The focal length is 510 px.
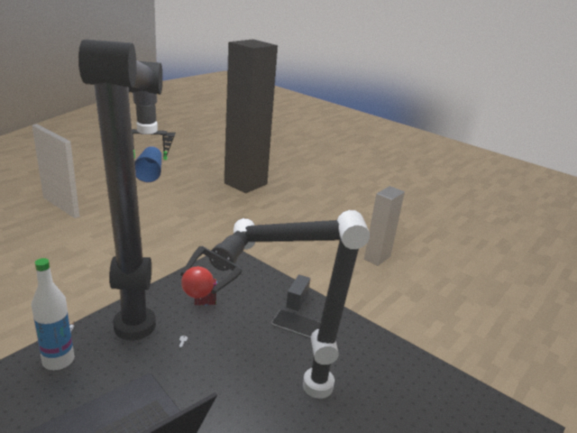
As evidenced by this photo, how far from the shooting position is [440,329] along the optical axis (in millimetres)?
2791

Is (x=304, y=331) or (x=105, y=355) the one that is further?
(x=304, y=331)

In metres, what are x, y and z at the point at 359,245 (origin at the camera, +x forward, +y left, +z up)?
(1.073, -0.148, -0.061)

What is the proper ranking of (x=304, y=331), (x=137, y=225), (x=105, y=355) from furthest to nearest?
(x=304, y=331) → (x=105, y=355) → (x=137, y=225)

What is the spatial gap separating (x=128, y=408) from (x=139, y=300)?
0.287 metres

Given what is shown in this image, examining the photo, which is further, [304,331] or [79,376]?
[304,331]

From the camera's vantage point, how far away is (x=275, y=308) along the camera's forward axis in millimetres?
1572

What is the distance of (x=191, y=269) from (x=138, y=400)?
36.8 centimetres

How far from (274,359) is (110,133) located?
28.44 inches

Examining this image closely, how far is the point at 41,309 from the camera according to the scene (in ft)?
3.919

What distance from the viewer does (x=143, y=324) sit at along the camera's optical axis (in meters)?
1.409

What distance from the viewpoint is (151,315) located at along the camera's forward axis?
1.444 m

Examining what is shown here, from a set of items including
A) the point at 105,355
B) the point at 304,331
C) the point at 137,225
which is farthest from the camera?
the point at 304,331

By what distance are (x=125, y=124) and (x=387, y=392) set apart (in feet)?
2.995

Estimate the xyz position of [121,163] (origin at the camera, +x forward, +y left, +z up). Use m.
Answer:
(1.131, 0.370, 0.117)

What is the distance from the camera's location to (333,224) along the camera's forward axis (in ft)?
3.635

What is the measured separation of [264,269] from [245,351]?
1.317ft

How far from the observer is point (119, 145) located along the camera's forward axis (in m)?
1.105

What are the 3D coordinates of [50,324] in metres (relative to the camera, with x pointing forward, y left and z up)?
(1.216, 0.567, -0.256)

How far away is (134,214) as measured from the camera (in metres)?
1.227

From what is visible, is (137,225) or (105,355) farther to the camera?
(105,355)

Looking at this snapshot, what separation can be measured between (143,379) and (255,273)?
1.841ft

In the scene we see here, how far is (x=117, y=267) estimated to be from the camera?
4.313 feet
